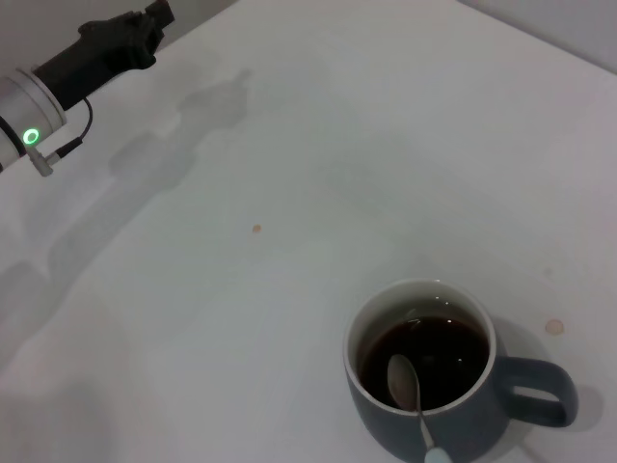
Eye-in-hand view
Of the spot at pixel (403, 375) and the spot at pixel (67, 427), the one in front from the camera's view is the spot at pixel (403, 375).
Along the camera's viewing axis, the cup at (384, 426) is 12.1 inches out.
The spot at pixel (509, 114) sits 19.6 inches from the camera.
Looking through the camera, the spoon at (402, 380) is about 12.6 inches away.
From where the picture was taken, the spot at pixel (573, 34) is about 19.4 inches away.
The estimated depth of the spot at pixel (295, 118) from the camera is 22.6 inches.
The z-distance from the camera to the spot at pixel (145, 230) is 21.2 inches.
